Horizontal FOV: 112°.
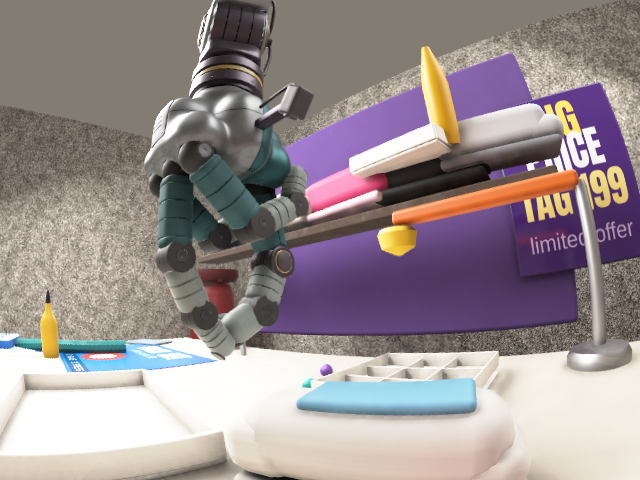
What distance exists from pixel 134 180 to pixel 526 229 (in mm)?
2723

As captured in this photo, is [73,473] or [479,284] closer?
[73,473]

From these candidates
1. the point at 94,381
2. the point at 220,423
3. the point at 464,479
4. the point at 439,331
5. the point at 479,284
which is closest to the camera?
the point at 464,479

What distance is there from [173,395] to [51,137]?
2.607 m

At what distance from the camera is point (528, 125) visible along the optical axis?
0.614 meters

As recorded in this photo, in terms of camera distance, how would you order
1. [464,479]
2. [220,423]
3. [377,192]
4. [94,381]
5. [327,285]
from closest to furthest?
[464,479], [220,423], [94,381], [377,192], [327,285]

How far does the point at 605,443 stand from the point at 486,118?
709mm

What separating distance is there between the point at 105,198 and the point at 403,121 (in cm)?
226.7

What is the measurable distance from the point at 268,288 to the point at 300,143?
1364 millimetres

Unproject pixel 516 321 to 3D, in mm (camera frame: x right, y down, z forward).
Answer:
(610, 253, 869)

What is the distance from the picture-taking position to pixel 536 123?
0.603 m

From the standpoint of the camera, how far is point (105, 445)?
0.256 m

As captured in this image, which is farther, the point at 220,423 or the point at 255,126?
the point at 220,423

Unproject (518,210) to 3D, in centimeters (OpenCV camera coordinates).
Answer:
(61.3, -9.1, 88.0)

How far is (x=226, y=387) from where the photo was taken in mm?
572

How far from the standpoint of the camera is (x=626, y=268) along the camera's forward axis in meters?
1.086

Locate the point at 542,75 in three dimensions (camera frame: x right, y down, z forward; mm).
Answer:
(1268, -937, 1398)

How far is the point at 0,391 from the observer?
340 millimetres

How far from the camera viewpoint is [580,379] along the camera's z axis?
13.27 inches

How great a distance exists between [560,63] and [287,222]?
1989 millimetres

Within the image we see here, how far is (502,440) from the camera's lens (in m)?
0.147

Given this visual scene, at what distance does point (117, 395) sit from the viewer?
447 mm

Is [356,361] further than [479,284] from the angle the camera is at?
No
